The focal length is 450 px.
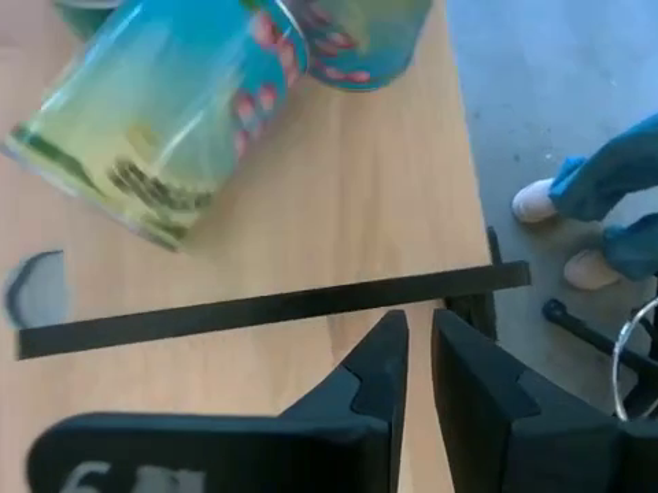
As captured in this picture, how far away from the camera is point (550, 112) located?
1.224 m

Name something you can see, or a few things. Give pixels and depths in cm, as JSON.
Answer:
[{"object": "green-and-blue can", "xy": [156, 117], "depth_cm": 15.4}, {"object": "dark edge strip", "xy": [274, 308], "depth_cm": 17.5}, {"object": "pale shelf", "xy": [342, 206], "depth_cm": 21.6}]

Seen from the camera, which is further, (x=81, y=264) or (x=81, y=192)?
(x=81, y=264)

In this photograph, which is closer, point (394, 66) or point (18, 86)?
point (394, 66)

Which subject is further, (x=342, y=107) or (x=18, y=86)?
(x=18, y=86)

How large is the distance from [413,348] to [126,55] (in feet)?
0.939

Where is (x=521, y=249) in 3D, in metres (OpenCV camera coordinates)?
(0.522, 0.009, 1.156)

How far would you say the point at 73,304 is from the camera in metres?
0.204

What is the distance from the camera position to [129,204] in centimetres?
15.6

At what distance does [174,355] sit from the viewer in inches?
13.65

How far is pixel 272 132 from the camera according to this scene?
220 mm

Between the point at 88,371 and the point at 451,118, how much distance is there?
309 mm

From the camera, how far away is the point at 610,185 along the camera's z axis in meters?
0.884

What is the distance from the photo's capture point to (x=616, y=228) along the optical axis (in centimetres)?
107.4

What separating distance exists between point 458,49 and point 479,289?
4.064 feet

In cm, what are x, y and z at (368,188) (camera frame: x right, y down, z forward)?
(2.0, -2.9, 21.8)

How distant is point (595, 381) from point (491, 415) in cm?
129.7

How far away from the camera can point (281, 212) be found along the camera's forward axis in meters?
0.215
